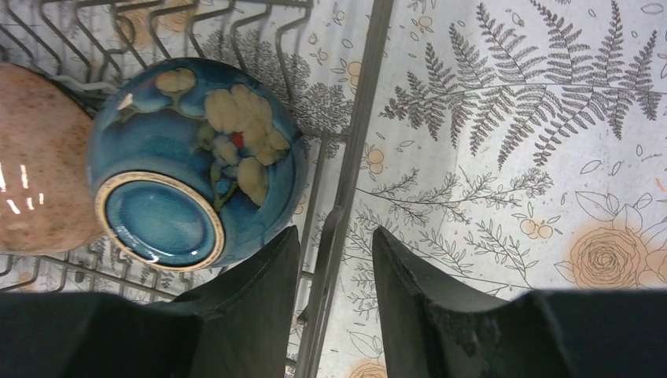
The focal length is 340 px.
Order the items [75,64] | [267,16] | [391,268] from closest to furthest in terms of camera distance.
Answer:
[391,268], [267,16], [75,64]

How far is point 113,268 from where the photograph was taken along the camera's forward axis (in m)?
0.283

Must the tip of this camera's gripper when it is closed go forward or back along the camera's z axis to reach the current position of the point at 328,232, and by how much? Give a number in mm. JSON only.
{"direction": "forward", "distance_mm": 90}

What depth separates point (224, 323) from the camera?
54mm

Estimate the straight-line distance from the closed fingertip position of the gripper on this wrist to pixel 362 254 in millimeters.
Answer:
92

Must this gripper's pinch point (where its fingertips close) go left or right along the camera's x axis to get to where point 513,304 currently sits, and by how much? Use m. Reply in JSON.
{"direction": "right", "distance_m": 0.020}

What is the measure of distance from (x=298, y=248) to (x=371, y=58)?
141mm

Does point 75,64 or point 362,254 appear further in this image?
point 75,64

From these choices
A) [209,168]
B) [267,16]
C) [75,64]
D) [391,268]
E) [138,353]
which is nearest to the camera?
[138,353]

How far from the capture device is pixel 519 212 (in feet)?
0.696

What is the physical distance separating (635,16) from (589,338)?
0.245m

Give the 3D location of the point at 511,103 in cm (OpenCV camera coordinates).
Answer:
(10.8, -5.5, 20.8)

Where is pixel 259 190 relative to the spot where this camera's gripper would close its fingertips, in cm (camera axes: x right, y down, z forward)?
(-3.7, -2.0, 1.7)

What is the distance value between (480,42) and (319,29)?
0.344 feet

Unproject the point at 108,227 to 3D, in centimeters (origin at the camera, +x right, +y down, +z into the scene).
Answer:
(-11.0, 1.7, 16.2)

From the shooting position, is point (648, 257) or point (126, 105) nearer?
point (126, 105)

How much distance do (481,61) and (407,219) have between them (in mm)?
110

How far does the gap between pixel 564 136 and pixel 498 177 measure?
0.146 feet

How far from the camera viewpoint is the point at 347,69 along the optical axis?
9.01 inches

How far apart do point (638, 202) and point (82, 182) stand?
33.1cm

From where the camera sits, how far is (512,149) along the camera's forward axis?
0.210 m

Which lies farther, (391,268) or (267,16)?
(267,16)

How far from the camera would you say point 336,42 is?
9.02 inches

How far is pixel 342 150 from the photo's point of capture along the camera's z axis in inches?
9.19

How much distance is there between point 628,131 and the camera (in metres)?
0.196

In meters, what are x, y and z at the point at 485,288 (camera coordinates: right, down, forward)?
(0.097, 0.062, 0.220)

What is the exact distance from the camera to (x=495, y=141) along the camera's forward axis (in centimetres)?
21.2
